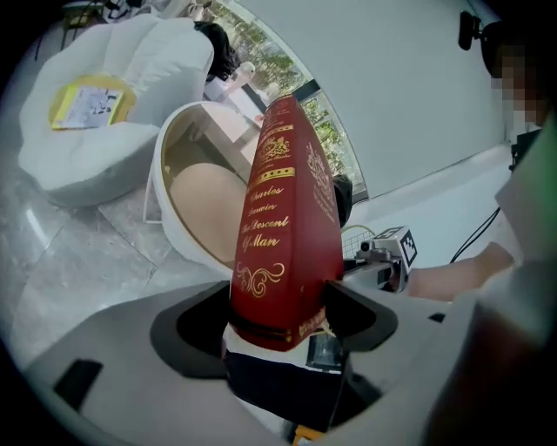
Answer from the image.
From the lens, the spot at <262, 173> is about 11.7 cm away.
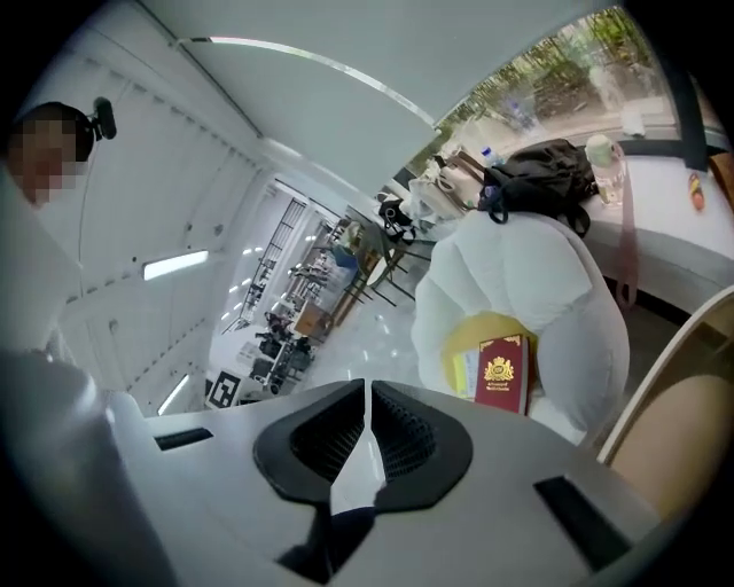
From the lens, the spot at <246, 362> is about 392.5 cm away.
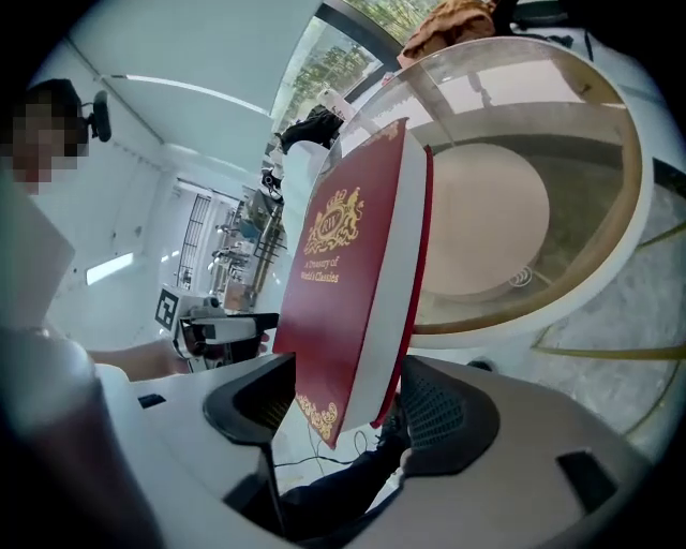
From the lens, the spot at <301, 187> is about 89.6 cm away.
